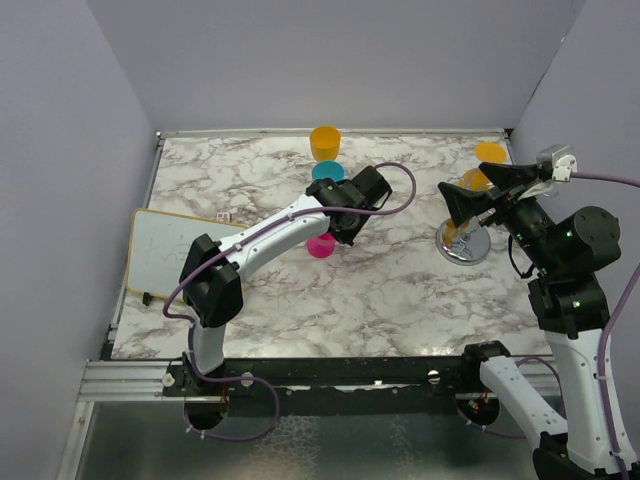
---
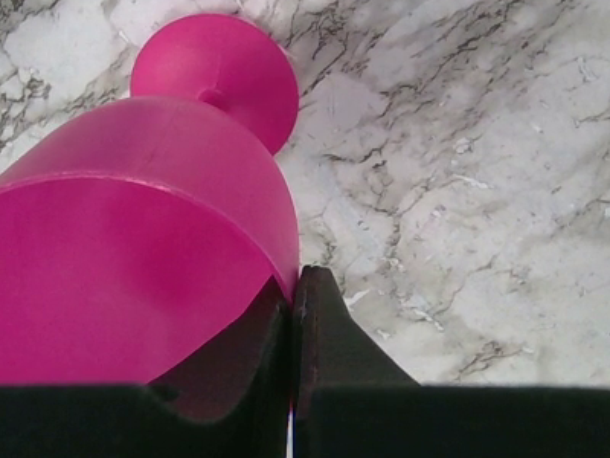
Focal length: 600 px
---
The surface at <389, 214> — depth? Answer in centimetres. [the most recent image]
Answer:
28.3
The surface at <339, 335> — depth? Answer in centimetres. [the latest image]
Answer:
9.8
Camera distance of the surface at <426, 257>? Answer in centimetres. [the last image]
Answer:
28.9
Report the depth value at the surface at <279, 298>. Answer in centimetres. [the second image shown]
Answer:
11.8
